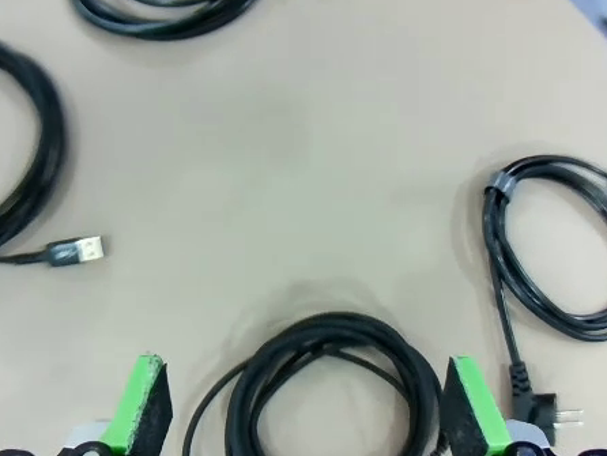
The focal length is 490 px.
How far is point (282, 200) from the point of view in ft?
0.945

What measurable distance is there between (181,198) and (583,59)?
322 mm

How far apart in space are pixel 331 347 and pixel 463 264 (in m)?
0.100

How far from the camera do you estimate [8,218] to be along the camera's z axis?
24.8 cm

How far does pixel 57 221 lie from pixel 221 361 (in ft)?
0.413

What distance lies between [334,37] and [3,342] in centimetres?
28.0

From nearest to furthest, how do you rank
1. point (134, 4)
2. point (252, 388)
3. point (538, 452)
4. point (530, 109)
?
point (538, 452) < point (252, 388) < point (134, 4) < point (530, 109)

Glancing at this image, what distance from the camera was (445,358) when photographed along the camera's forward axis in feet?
0.962

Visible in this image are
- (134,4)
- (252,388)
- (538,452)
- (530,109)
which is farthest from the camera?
(530,109)

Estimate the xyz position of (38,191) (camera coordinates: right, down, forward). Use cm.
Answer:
(-14.9, -2.2, 25.3)

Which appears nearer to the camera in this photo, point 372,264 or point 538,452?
point 538,452

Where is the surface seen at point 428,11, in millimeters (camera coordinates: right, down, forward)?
(88, -152, 319)

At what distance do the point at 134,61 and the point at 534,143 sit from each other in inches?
10.68

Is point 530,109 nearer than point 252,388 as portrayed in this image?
No

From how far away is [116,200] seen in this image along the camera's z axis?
0.273 metres

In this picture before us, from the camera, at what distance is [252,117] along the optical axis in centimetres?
29.1

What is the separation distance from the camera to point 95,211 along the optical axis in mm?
271

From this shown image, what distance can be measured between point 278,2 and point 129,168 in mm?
143

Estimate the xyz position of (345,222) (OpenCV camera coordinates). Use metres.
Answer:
(0.024, -0.003, 0.293)

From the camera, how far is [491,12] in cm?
32.9

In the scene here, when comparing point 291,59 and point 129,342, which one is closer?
point 129,342

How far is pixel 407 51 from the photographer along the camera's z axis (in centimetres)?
31.3

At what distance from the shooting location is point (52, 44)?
0.277 metres
